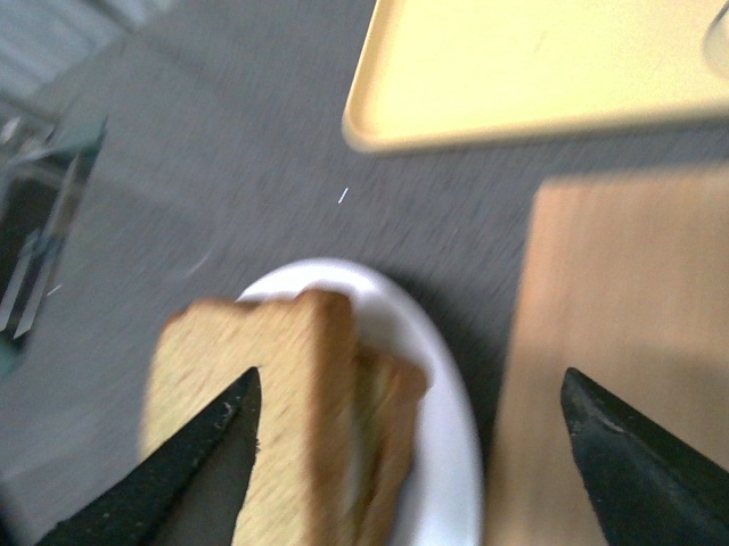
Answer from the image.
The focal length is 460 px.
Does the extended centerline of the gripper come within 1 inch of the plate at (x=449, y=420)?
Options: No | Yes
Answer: No
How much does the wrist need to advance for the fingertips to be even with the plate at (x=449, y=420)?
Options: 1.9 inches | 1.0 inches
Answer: 1.9 inches
